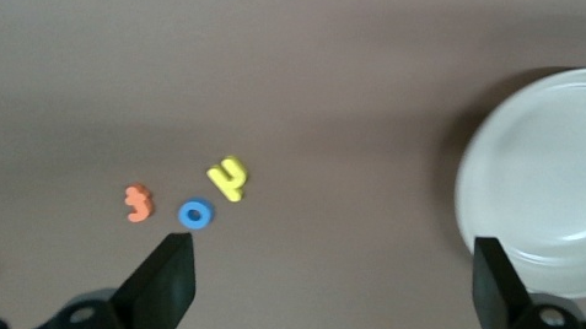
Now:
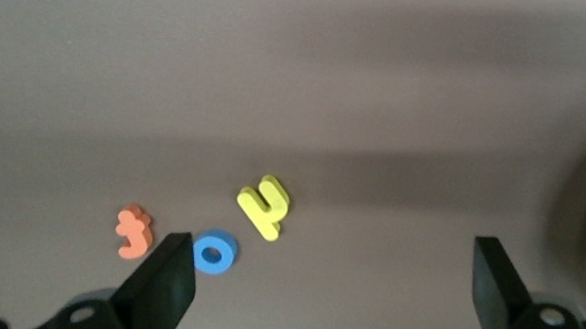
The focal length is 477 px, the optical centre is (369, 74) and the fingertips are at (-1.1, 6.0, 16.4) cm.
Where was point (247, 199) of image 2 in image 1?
[215, 173]
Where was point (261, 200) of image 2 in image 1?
[225, 173]
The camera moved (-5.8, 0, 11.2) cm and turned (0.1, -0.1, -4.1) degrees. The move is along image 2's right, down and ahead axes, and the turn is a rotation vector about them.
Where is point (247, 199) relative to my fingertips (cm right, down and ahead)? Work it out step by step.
Match in image 1: (215, 173)
Lens distortion: small
With the camera's turn undone = (215, 173) rotated by (-0.1, 0.1, 4.1) degrees = (209, 163)
Parallax in x = 209 - 247 = -38 px
Pixels from centre = 209 - 369 = -160 px
Depth = (focal length * move right - pixels from centre * move ahead) / parallax = (477 * (-5.8) - (-160) * 11.2) / (-38) = (-2766.6 - (-1792)) / (-38) = -974.6 / (-38) = 25.6 cm
Right of the camera = (x - centre x) * depth / focal length = (247 - 369) * 25.6 / 477 = -6.5 cm
Down from the camera = (y - centre y) * depth / focal length = (199 - 74) * 25.6 / 477 = 6.7 cm
From the fingertips = (right, down, depth) - fingertips = (-6.5, 6.7, 25.6) - (-1.1, 6.0, 16.4) = (-5.4, 0.7, 9.2) cm
If I closed now, would that point be between the fingertips? no
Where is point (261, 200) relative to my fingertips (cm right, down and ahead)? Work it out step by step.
Match in image 1: (225, 173)
Lens distortion: small
With the camera's turn undone = (225, 173) rotated by (-0.1, 0.1, 4.1) degrees = (219, 163)
Parallax in x = 219 - 261 = -42 px
Pixels from centre = 219 - 369 = -150 px
Depth = (focal length * move right - pixels from centre * move ahead) / parallax = (477 * (-5.8) - (-150) * 11.2) / (-42) = (-2766.6 - (-1680)) / (-42) = -1086.6 / (-42) = 25.9 cm
Right of the camera = (x - centre x) * depth / focal length = (261 - 369) * 25.9 / 477 = -5.9 cm
Down from the camera = (y - centre y) * depth / focal length = (200 - 74) * 25.9 / 477 = 6.8 cm
From the fingertips = (right, down, depth) - fingertips = (-5.9, 6.8, 25.9) - (-1.1, 6.0, 16.4) = (-4.8, 0.8, 9.5) cm
If I closed now, would that point be between the fingertips? no
